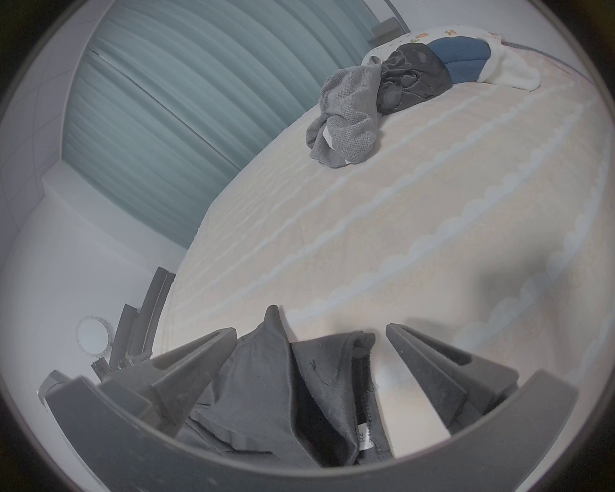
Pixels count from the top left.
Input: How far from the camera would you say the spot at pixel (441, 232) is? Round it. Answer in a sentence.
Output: The distance from the camera to the spot at pixel (441, 232) is 11 centimetres.
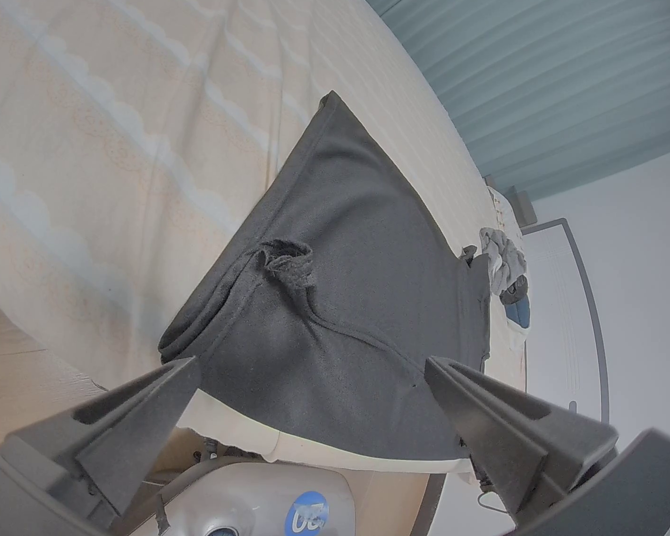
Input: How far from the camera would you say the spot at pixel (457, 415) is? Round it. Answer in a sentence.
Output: The distance from the camera to the spot at pixel (457, 415) is 8 centimetres.
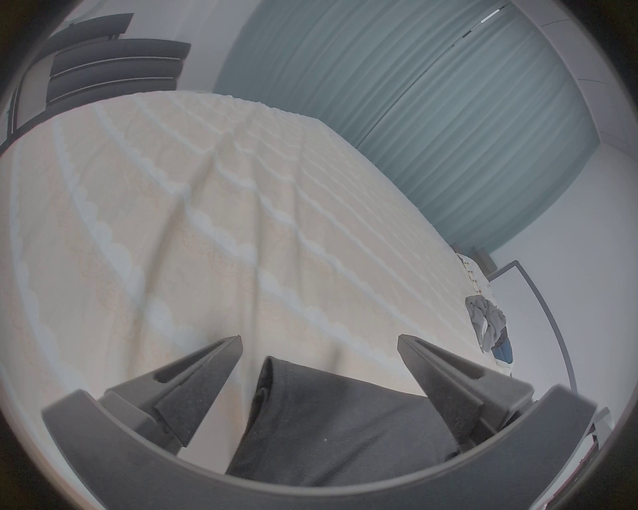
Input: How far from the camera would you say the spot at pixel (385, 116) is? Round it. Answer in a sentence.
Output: The distance from the camera to the spot at pixel (385, 116) is 107 centimetres.
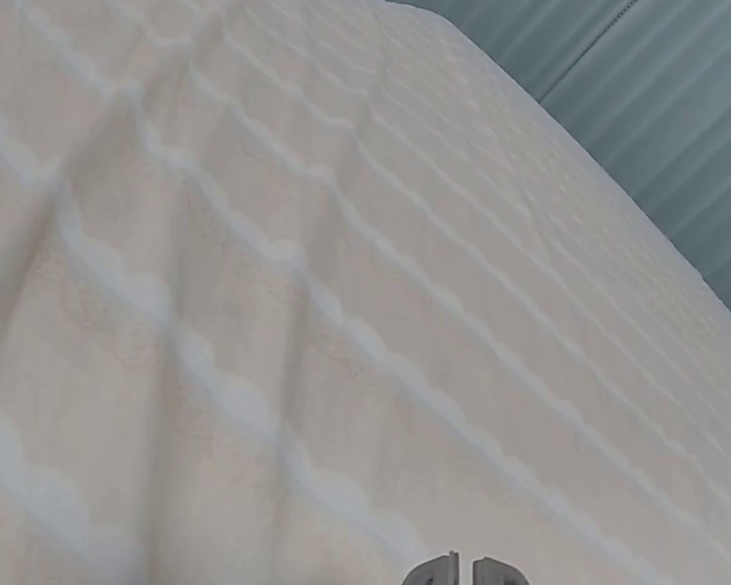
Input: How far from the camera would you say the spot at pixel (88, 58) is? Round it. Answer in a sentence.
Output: The distance from the camera to the spot at pixel (88, 58) is 26 centimetres.
